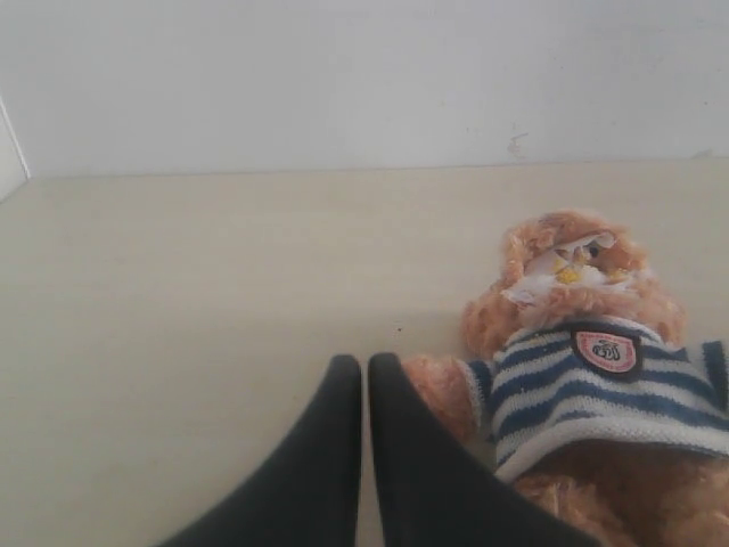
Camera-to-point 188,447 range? 344 millimetres
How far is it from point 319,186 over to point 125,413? 352 millimetres
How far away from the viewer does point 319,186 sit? 654 millimetres
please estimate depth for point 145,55 618 millimetres
